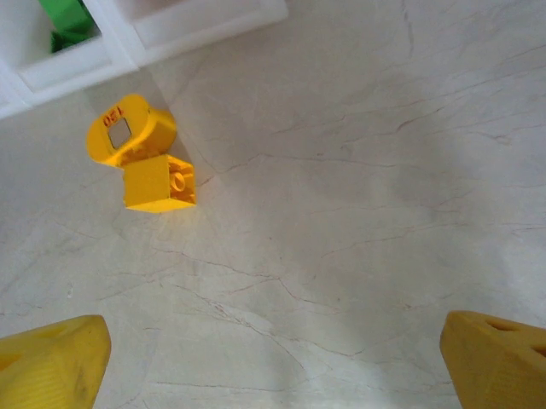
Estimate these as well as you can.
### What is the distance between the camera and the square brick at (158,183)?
Maybe 8.9 inches.

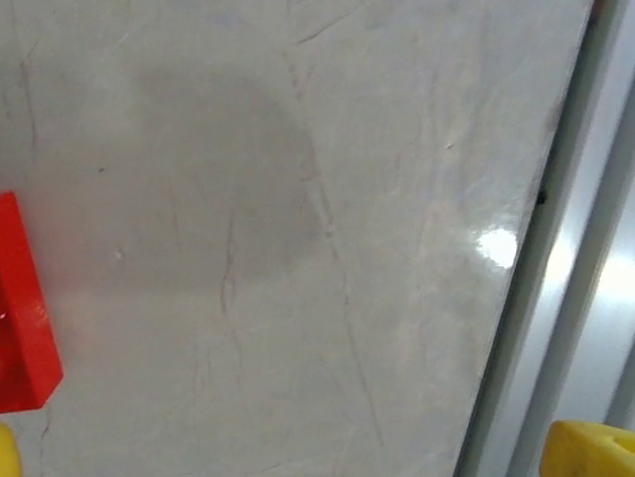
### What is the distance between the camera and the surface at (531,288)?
Maybe 7.2 inches.

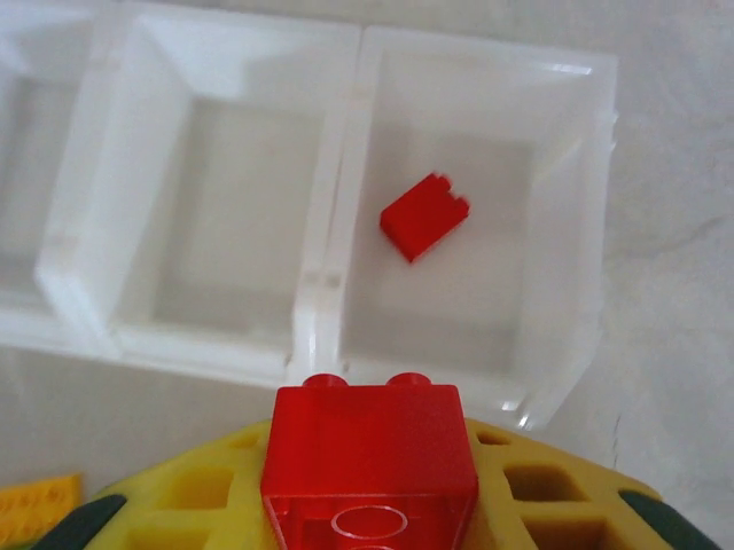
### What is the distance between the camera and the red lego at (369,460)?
Maybe 2.6 inches.

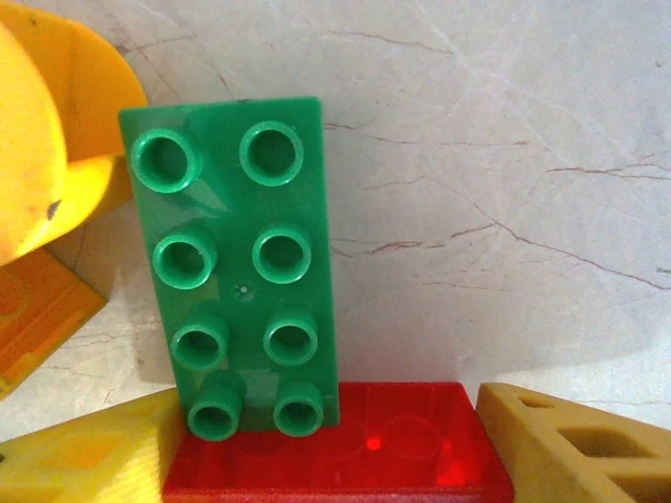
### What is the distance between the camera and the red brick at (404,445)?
Maybe 3.2 inches.

